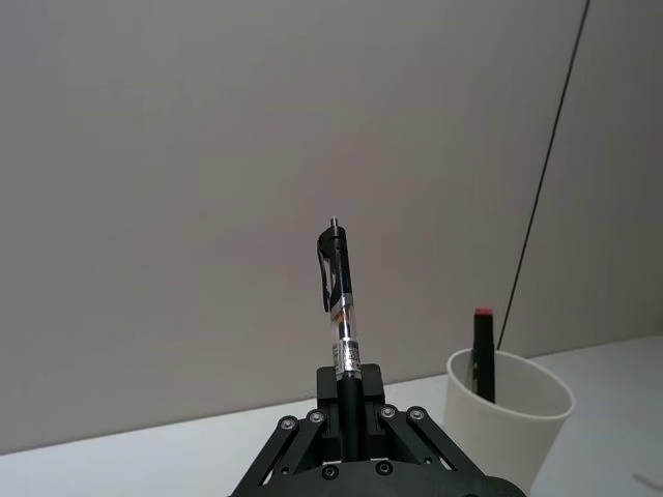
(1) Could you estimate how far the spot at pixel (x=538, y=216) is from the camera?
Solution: Roughly 513 millimeters.
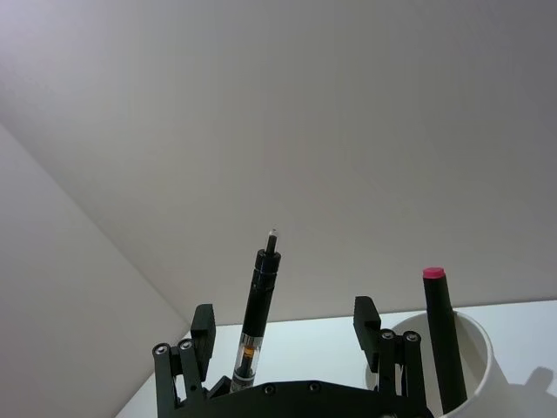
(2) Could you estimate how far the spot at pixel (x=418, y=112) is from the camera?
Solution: Roughly 293 millimeters.
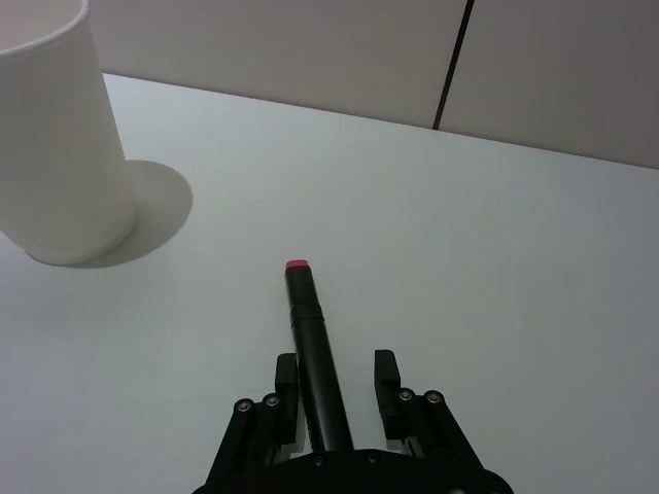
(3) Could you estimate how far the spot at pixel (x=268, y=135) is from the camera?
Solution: Roughly 315 millimeters.
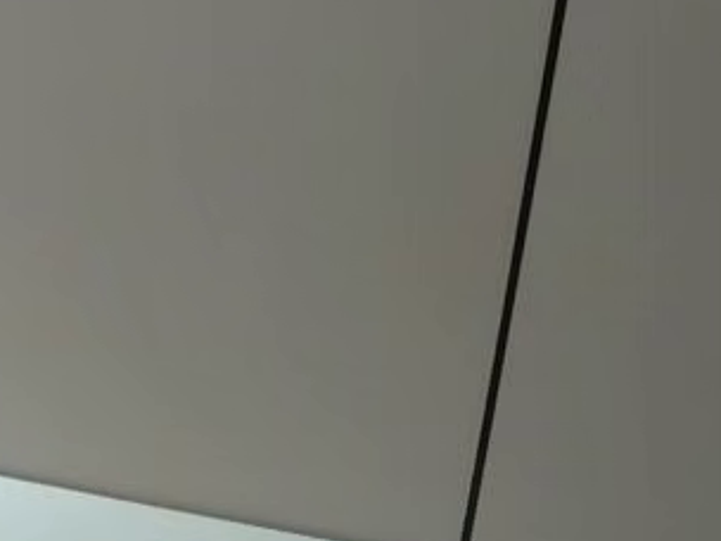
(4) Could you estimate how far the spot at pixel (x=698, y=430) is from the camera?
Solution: Roughly 406 millimeters.
